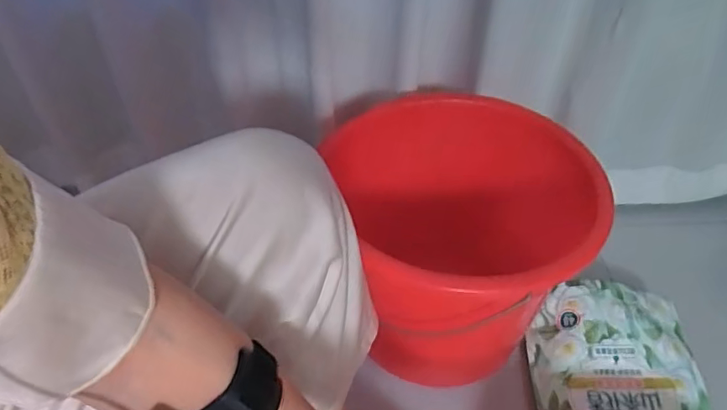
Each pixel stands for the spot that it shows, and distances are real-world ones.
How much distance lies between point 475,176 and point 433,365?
262 millimetres

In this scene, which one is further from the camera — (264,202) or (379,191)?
(379,191)

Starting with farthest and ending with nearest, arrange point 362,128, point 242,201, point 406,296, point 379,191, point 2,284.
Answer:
point 379,191
point 362,128
point 406,296
point 242,201
point 2,284

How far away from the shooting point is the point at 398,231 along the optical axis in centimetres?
77.7

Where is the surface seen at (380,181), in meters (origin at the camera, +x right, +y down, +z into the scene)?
(0.025, -0.033, 0.737)

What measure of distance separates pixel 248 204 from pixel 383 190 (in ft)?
1.390

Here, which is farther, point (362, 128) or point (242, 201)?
point (362, 128)

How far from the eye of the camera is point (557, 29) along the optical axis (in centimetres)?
75.4

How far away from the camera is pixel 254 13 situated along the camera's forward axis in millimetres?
728

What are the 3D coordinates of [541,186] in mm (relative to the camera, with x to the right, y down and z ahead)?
(242, -25, 704)

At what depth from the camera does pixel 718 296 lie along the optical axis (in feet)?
3.088

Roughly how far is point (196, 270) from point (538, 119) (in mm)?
486

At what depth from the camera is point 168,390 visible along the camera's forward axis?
26.5 centimetres

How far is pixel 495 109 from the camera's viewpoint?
0.666m

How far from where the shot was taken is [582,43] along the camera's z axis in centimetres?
73.7

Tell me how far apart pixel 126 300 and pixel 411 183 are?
0.539 m

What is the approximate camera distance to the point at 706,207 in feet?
3.156

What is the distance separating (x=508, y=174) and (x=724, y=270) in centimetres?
55.1

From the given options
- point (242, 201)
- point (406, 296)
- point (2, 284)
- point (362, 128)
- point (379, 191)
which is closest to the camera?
point (2, 284)

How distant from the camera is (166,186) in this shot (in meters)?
0.334

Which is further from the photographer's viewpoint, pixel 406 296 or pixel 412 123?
pixel 412 123

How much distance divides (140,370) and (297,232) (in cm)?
13.5

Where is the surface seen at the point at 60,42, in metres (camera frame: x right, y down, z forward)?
(-0.431, -0.231, 0.734)
